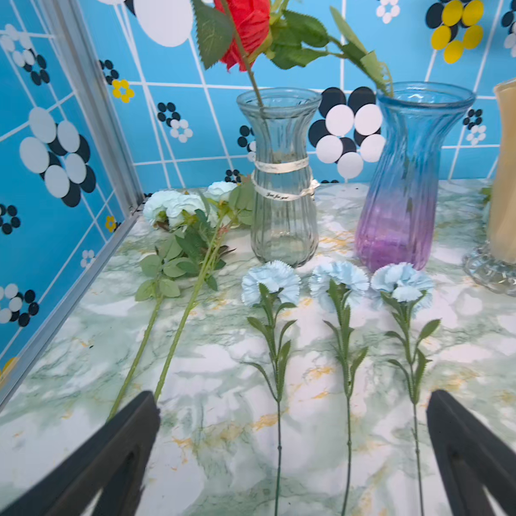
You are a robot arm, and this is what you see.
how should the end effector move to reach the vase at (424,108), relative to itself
I'd say 13 cm to the right, 7 cm up and 25 cm forward.
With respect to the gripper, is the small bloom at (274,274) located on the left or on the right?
For the small bloom at (274,274), it's left.
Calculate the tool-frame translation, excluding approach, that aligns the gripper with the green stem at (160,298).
To line the gripper up with the green stem at (160,298) in its own frame, it should move 17 cm to the left and 15 cm down.
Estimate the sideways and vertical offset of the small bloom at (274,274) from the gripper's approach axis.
To line the gripper up with the small bloom at (274,274) in its own frame, it should move 2 cm to the left and 11 cm down.
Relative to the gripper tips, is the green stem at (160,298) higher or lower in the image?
The green stem at (160,298) is higher in the image.
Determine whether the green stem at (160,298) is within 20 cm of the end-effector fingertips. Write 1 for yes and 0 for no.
0
